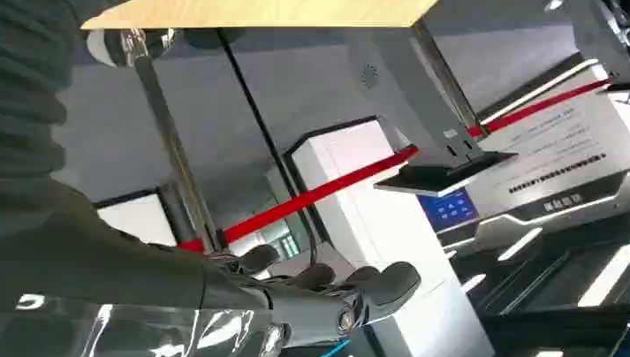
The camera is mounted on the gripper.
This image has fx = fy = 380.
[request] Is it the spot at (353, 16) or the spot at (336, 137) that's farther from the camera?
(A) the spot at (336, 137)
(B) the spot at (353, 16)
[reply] A
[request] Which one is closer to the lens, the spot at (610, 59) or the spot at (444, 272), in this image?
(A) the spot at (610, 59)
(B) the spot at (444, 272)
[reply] A
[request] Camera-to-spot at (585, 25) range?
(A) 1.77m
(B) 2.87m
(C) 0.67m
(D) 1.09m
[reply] B
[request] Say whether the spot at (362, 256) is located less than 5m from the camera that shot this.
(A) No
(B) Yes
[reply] B
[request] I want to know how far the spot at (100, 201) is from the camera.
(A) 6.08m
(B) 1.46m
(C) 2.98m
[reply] C
